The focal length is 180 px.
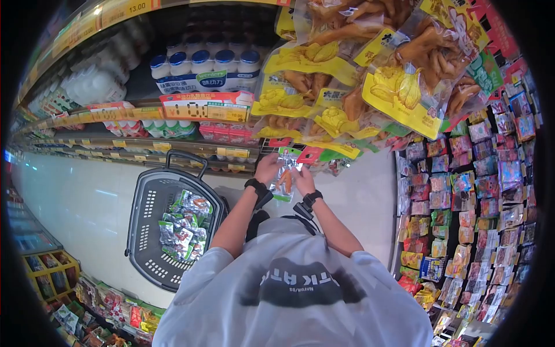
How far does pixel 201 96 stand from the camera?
11.67 inches

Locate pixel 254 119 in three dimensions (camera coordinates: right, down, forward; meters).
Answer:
(-0.045, -0.103, 0.353)

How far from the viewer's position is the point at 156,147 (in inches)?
22.76

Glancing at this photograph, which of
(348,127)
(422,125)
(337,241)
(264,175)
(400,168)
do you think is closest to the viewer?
(422,125)

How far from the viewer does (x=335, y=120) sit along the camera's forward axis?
0.27 meters

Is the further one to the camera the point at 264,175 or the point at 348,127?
the point at 264,175

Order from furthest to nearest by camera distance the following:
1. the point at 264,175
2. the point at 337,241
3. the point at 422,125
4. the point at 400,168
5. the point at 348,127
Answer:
the point at 400,168 > the point at 264,175 > the point at 337,241 > the point at 348,127 > the point at 422,125

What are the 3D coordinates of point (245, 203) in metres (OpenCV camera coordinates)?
(-0.078, 0.083, 0.435)

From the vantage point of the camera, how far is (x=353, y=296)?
0.666ft

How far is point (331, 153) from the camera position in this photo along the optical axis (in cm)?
54.4

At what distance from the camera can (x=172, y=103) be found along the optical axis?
0.30 m

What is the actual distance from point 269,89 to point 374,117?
0.650 feet

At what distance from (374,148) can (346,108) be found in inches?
11.06

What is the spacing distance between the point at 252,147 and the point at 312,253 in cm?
41.6

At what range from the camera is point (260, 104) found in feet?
0.88

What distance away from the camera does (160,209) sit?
2.414 ft

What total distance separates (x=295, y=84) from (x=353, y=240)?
383 mm

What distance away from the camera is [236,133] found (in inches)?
21.13

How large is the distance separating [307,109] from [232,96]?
14.3 centimetres

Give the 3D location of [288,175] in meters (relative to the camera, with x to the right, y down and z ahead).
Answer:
(0.041, 0.017, 0.599)

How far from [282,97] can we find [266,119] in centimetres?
8.7

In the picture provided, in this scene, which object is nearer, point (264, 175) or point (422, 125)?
point (422, 125)

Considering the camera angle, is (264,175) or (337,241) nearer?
(337,241)
